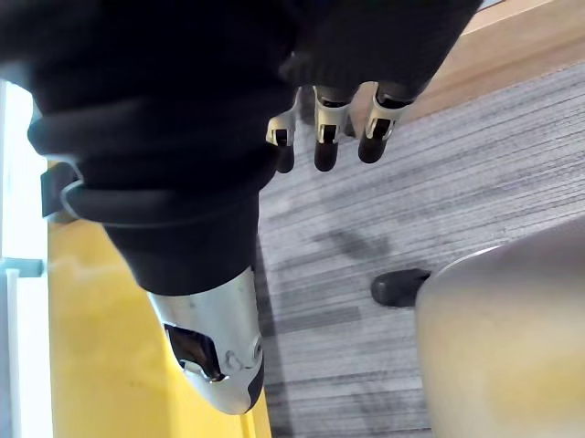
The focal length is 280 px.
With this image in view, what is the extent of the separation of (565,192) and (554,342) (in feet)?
2.083

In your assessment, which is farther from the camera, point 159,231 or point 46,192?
point 46,192

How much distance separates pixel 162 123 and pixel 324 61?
3.9 centimetres

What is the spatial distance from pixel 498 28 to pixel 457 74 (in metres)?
0.082

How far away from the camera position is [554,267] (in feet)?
0.244

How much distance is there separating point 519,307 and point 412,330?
541 mm

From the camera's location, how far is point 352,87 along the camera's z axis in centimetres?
7.3

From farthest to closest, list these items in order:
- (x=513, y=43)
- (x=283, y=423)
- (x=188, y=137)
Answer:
(x=283, y=423)
(x=513, y=43)
(x=188, y=137)

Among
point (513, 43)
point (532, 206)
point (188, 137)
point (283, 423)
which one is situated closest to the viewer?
point (188, 137)

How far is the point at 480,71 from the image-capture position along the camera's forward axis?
1.610ft

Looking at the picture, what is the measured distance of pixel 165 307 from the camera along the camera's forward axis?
5.8cm

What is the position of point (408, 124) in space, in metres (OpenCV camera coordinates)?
(0.273, -0.233, 0.619)

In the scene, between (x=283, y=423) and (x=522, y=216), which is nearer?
(x=522, y=216)

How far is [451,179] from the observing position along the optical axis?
573 mm

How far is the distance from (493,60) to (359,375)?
2.085 feet

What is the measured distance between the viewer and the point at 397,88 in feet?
0.330

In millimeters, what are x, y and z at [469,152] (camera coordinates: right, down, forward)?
(377, -156, 568)

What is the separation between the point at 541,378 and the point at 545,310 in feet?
0.052

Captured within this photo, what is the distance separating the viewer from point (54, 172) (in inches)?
22.79

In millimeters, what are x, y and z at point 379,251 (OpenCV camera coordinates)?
(204, 50, 600)

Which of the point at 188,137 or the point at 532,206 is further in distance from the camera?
the point at 532,206

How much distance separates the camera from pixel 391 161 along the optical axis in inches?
24.51

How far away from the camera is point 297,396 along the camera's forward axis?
611 mm
